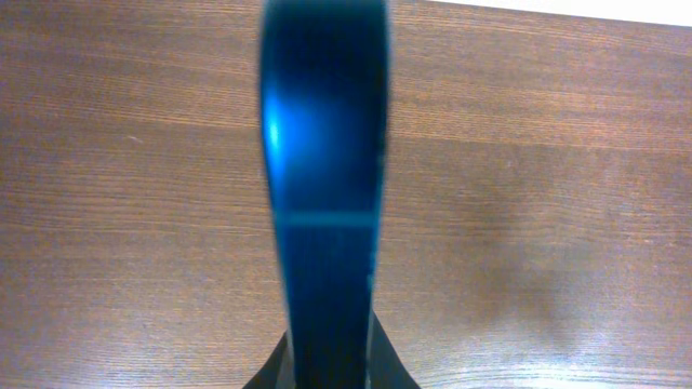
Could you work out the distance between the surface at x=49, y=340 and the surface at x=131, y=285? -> roughly 8.6 cm
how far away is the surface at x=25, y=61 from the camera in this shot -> That's 32.9 cm.
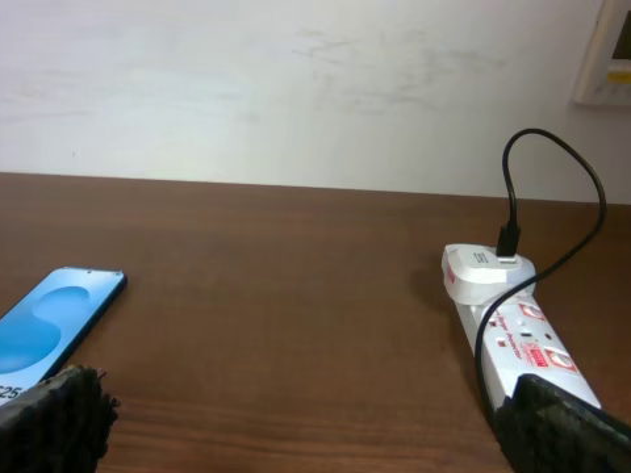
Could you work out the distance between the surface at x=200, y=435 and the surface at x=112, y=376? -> roughly 8.6 cm
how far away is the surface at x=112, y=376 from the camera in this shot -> That's 30.5 cm.
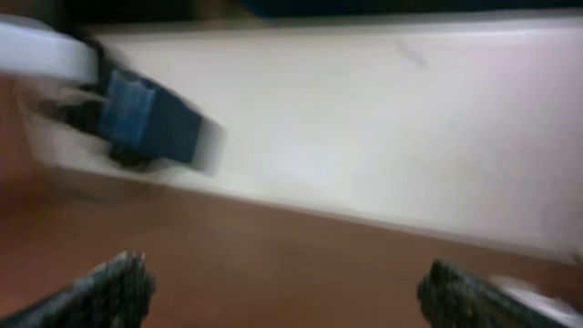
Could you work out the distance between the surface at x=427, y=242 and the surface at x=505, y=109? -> roughly 24.8 cm
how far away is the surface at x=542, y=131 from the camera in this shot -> That's 42.8 cm.
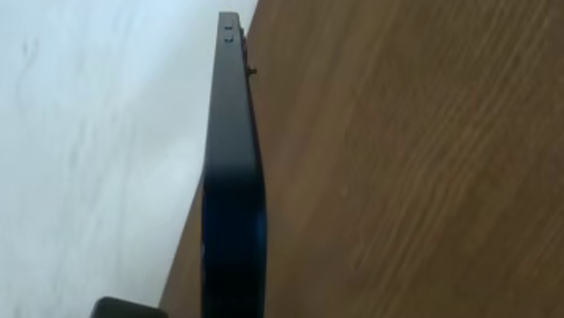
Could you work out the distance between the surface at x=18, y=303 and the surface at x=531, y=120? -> roughly 46.4 cm
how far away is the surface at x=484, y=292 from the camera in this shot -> That's 34.0 cm.
